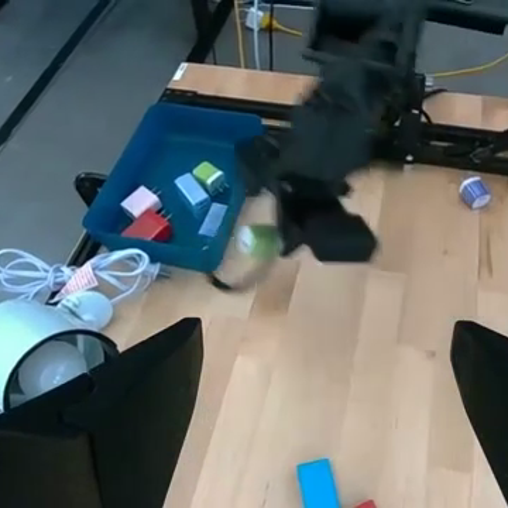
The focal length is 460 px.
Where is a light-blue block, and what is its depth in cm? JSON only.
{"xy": [315, 472], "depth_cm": 47.4}
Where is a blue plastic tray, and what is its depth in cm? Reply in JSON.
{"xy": [186, 134], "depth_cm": 76.0}
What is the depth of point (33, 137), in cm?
205.2
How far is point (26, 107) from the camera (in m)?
2.158
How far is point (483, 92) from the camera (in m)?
2.038
